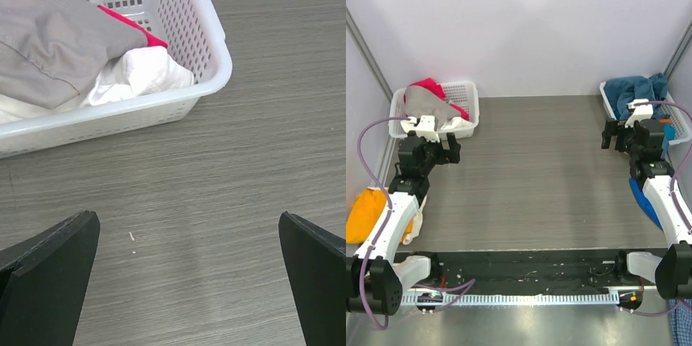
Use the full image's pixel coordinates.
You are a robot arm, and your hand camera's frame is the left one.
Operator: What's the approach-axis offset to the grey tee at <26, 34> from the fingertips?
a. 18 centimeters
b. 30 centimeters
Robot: a.
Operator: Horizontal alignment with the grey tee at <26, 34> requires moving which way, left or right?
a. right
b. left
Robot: b.
